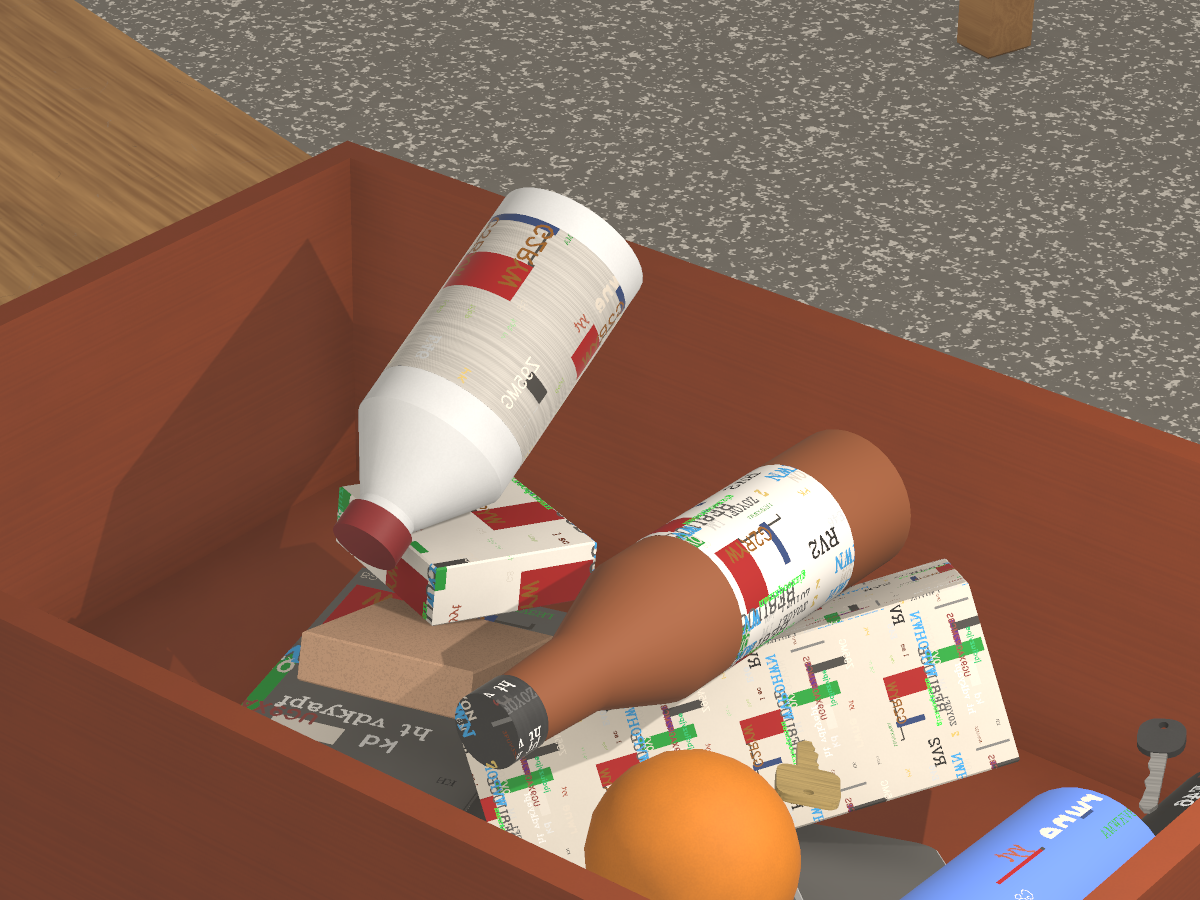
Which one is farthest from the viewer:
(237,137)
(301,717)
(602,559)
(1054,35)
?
(1054,35)

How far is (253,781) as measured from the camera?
4.247 ft

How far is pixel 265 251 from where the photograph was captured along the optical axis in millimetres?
1684

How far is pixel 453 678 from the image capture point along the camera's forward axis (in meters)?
1.448

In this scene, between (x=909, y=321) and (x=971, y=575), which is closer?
(x=971, y=575)

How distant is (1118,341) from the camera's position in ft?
10.895

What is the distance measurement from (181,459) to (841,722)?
39.5cm

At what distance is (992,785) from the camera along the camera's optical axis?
5.130ft

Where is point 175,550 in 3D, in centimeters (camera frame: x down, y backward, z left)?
(4.6, -170.0, 19.6)

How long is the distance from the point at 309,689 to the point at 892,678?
0.271 metres

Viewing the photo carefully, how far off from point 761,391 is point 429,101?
2.199m

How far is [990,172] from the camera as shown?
3.634 m

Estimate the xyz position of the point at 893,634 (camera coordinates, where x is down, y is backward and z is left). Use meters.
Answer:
(0.072, -1.426, -0.114)

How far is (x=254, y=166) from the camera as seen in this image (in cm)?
210.5

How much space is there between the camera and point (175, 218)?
204.4 cm

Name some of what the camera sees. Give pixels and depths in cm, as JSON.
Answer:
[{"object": "bottle", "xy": [700, 594], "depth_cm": 137.7}, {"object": "box", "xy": [411, 656], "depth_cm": 145.6}]

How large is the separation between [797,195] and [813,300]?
226 millimetres

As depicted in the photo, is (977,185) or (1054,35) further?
(1054,35)
